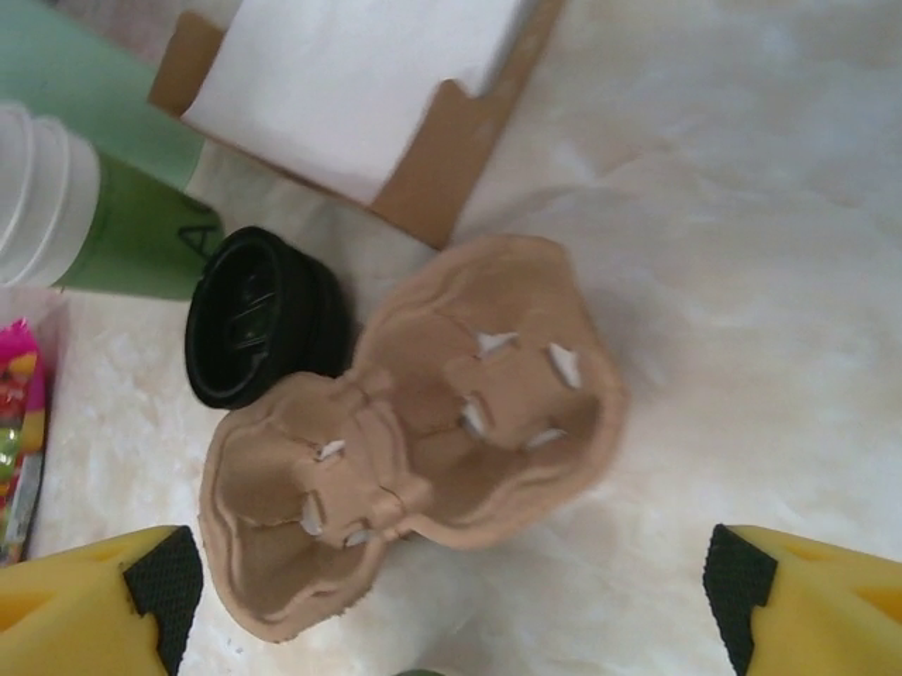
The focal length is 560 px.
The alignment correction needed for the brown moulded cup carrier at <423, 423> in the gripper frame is 0.012m to the left and 0.060m down.
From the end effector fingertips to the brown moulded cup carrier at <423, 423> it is 0.142m.
